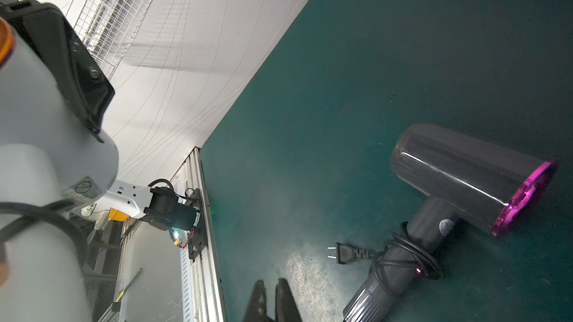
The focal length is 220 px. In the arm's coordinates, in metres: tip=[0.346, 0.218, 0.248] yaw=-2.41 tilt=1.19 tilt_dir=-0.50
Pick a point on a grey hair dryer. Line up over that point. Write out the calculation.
Grey hair dryer: at (480, 181)
Where the gripper would land: (406, 316)
Gap right in the image ≈ 0.106 m
Gap up in the image ≈ 0.092 m
Image right, in the arm's axes = (cos(yaw), sin(yaw)) = (cos(-2.41), sin(-2.41)) = (-0.744, -0.668)
Image up, in the arm's axes = (-sin(yaw), cos(yaw)) = (0.668, -0.744)
Move = gap right × image right + gap up × image up = 0.106 × (-0.744, -0.668) + 0.092 × (0.668, -0.744) = (-0.017, -0.139) m
Goal = tip + move = (0.346, 0.218) + (-0.017, -0.139) = (0.329, 0.079) m
Length of the move = √((-0.017)² + (-0.139)²) = 0.140 m
Already lined up (within 0.02 m)? 0.140 ≥ 0.02, so no
